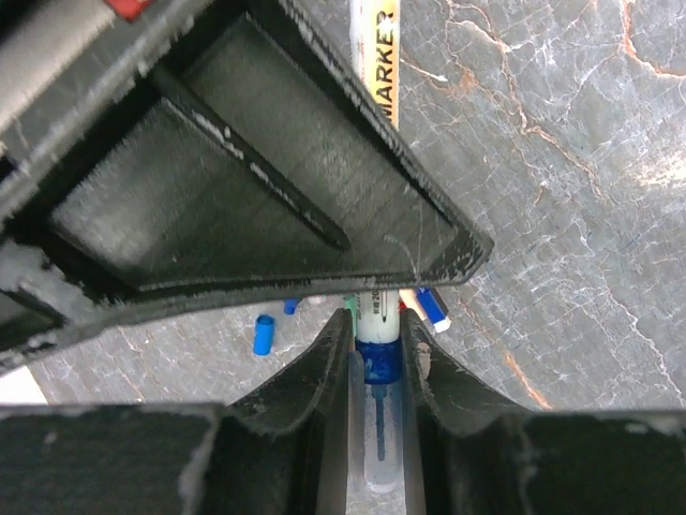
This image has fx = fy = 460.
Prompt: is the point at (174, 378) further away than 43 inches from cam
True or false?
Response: False.

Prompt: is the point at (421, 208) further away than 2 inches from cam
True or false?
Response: True.

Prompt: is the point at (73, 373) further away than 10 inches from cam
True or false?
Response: True.

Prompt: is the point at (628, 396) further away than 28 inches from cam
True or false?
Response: False.

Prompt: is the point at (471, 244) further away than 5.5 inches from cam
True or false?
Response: False.

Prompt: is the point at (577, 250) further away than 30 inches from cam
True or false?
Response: False.

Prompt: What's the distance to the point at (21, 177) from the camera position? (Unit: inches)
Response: 2.8 inches.

